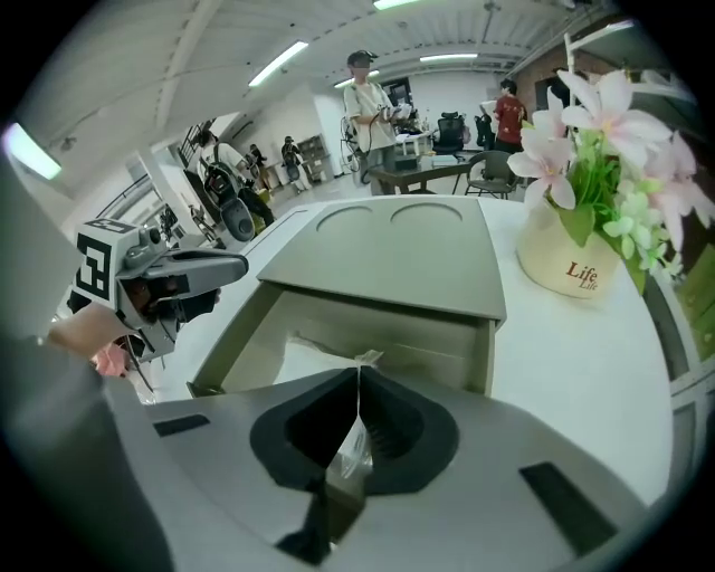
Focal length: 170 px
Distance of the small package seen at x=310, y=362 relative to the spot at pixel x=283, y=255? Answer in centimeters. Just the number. 13.2
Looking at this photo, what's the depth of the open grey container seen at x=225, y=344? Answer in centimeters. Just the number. 15.2
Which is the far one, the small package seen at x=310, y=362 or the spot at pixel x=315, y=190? spot at pixel x=315, y=190
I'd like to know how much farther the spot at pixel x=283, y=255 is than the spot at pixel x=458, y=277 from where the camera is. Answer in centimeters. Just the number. 8.6
